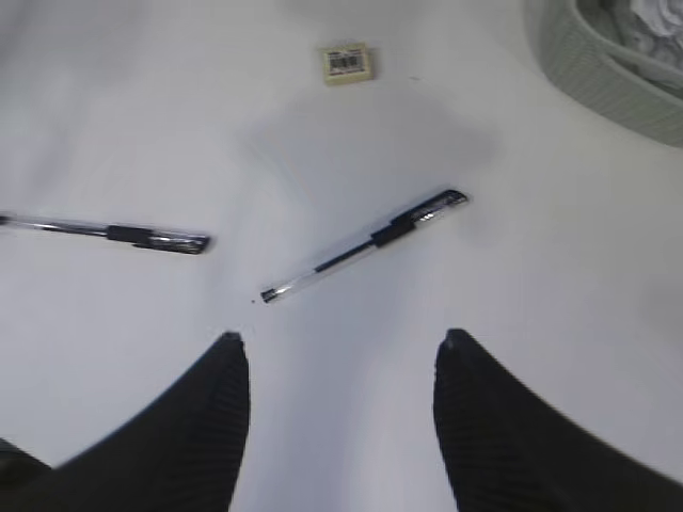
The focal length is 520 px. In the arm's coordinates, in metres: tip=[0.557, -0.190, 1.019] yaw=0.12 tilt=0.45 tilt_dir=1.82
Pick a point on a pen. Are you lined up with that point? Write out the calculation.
Pen: pixel (364, 246)
Where the gripper would land: (355, 281)
Offset right in the picture: about 0.007 m
Offset up in the picture: about 0.023 m
Picture right, in the arm's axes = (cos(yaw), sin(yaw)) = (cos(0.12), sin(0.12)) = (0.993, 0.120)
Picture up, in the arm's axes = (-sin(yaw), cos(yaw)) = (-0.120, 0.993)
Move = offset right * picture right + offset up * picture up = 0.007 * (0.993, 0.120) + 0.023 * (-0.120, 0.993) = (0.004, 0.024) m
New position = tip + move = (0.557, -0.190) + (0.004, 0.024) = (0.561, -0.166) m
Length of the move = sqrt(0.004^2 + 0.024^2) = 0.024 m
Lined up (within 0.02 m)? 0.024 >= 0.02, so no
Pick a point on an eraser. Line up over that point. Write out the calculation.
Eraser: pixel (349, 61)
Where the gripper would land: (355, 281)
Offset right in the picture: about -0.002 m
Offset up in the picture: about 0.148 m
Picture right, in the arm's axes = (cos(yaw), sin(yaw)) = (cos(0.12), sin(0.12)) = (0.993, 0.120)
Picture up, in the arm's axes = (-sin(yaw), cos(yaw)) = (-0.120, 0.993)
Move = offset right * picture right + offset up * picture up = -0.002 * (0.993, 0.120) + 0.148 * (-0.120, 0.993) = (-0.020, 0.147) m
New position = tip + move = (0.557, -0.190) + (-0.020, 0.147) = (0.537, -0.043) m
Length of the move = sqrt((-0.020)^2 + 0.147^2) = 0.148 m
Lined up before the move (within 0.02 m)? 0.148 >= 0.02, so no
